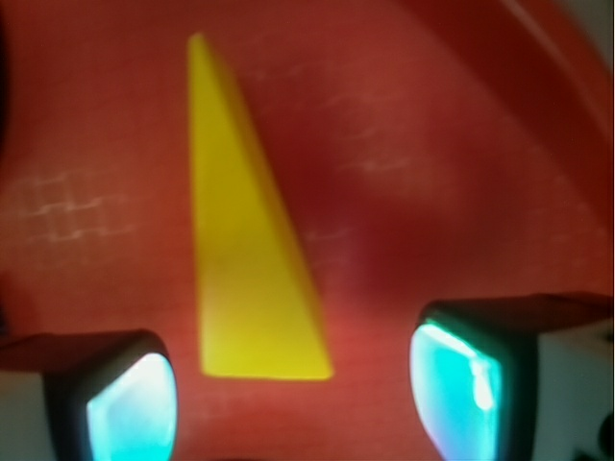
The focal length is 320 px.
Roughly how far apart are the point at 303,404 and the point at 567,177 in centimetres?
10.8

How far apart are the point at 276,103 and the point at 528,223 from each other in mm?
81

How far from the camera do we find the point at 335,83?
0.083 meters

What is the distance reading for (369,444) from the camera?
106mm

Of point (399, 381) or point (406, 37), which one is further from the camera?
point (399, 381)

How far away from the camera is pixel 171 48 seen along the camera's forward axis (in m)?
0.081

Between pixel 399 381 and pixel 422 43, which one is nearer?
pixel 422 43

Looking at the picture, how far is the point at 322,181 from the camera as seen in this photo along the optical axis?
0.089 metres

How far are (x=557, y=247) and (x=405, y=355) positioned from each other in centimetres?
5.8

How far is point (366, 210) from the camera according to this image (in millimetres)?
90

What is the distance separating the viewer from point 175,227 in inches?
3.59

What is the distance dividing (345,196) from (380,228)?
14mm

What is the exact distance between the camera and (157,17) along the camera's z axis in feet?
0.260

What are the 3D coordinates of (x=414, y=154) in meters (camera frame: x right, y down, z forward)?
(0.034, -0.022, 0.087)

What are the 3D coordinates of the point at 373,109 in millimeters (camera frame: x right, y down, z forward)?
(22, -34, 84)

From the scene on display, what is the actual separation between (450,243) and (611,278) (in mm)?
60

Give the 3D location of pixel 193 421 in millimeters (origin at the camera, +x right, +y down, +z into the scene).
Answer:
(-33, 63, 104)

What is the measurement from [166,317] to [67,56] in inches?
3.16

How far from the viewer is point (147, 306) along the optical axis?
0.096 metres

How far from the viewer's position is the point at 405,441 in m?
0.106
